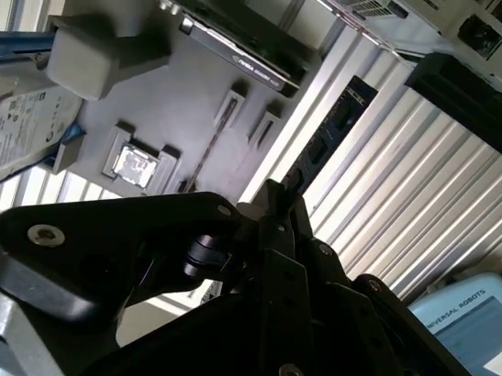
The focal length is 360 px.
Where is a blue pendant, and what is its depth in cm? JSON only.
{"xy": [485, 335], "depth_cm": 42.0}
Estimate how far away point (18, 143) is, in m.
0.261
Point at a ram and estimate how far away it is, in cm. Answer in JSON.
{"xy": [338, 114], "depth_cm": 13.3}
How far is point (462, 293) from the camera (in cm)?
38.7
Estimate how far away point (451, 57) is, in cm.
17.2
